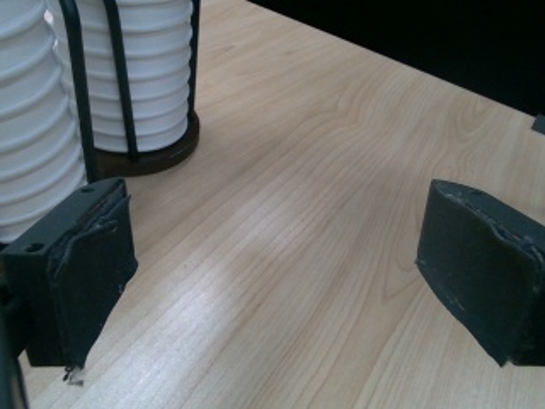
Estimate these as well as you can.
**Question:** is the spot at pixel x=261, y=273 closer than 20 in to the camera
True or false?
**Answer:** True.

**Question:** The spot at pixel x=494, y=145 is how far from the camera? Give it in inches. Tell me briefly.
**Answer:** 15.2 in from the camera.

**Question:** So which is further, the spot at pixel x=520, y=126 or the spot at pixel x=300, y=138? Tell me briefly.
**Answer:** That's the spot at pixel x=520, y=126.

